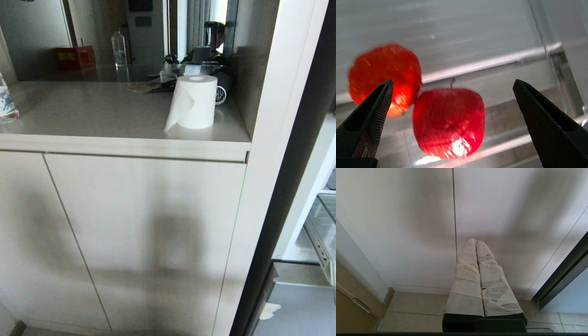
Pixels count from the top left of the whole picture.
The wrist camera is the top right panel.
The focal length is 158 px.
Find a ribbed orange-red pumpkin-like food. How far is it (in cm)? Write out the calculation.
Position in the image: (383, 73)
Edges: (352, 64), (419, 90)
Apparent span = √((419 - 352)² + (90 - 64)²) = 72 px
Real span ≈ 7.2 cm
Depth = focal length × real span / apparent span = 158 × 7.2 / 72 = 15.8 cm
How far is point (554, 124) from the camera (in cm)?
7.5
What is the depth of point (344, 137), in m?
0.067
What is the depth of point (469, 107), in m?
0.142
